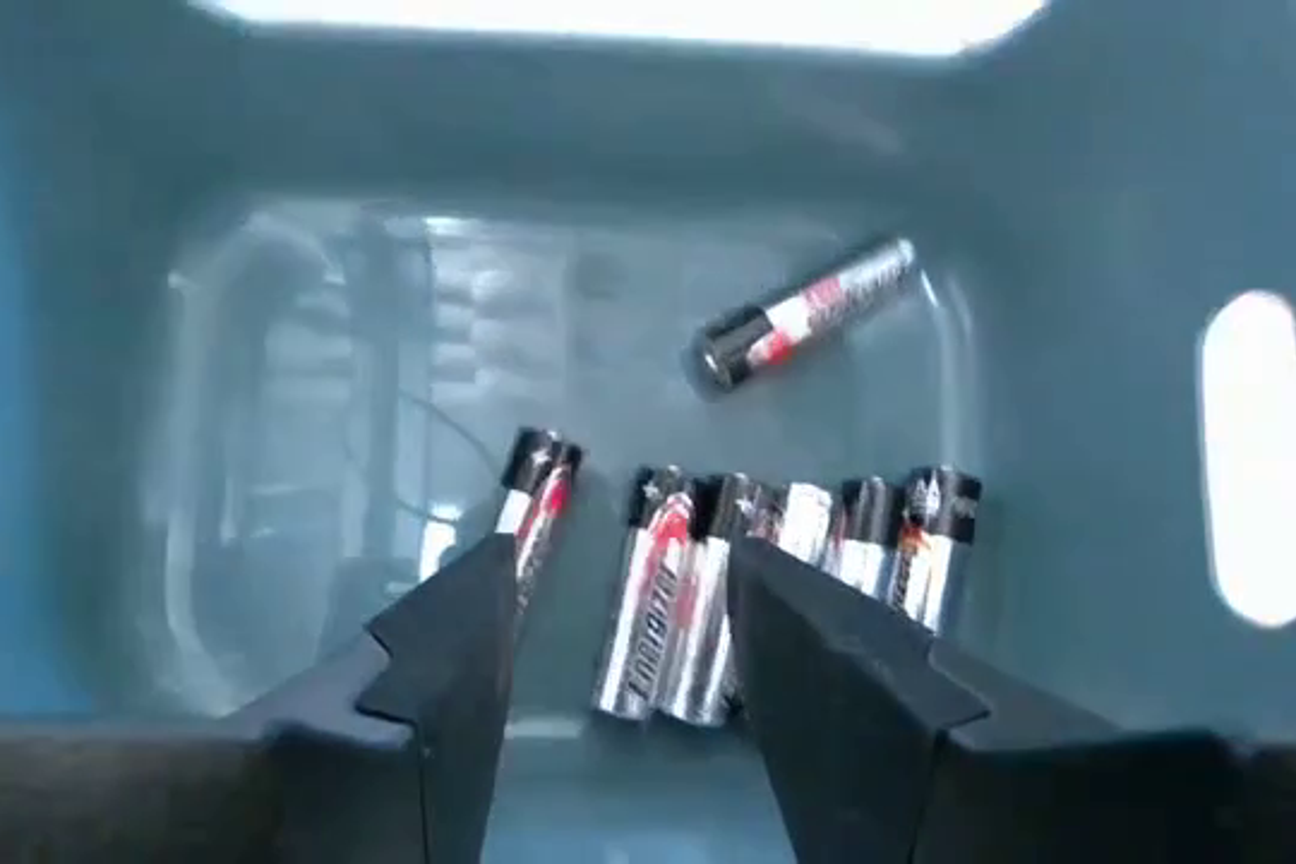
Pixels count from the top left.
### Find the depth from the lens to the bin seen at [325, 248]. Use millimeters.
It's 170 mm away.

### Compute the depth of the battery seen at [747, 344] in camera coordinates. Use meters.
I'd say 0.162 m.

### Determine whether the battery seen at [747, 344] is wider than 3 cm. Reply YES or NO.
NO

